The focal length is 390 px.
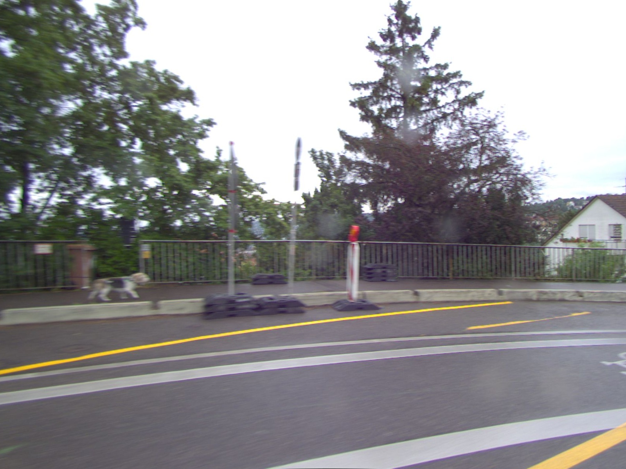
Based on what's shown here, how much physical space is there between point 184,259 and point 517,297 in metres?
8.10

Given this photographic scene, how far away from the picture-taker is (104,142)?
10384 millimetres

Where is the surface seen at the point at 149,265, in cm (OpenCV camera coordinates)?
(-404, 76, 976)

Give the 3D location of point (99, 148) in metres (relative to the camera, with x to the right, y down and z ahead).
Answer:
(-5.53, -2.15, 10.34)

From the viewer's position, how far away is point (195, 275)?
33.2 feet

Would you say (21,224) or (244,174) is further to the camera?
(244,174)

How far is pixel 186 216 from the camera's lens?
10286 mm

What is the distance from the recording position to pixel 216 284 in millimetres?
10463

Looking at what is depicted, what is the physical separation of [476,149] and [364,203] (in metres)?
4.00

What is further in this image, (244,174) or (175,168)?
(244,174)

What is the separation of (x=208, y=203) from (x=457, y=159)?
692 cm

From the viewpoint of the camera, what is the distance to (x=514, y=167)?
1132cm

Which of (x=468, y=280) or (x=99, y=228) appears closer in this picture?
(x=99, y=228)

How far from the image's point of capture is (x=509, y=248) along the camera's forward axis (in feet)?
36.3

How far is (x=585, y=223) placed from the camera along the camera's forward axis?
113 feet

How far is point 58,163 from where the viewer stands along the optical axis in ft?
32.9

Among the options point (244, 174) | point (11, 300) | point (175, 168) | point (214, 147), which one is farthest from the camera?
point (214, 147)

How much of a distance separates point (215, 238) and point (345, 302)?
4885 millimetres

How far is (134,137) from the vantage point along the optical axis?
1207 cm

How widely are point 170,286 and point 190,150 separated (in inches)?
135

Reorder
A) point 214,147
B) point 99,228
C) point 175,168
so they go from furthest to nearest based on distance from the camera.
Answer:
point 214,147, point 175,168, point 99,228

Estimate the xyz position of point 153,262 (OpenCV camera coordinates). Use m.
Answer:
(-4.08, 0.68, 10.08)

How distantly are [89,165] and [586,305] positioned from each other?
39.6ft
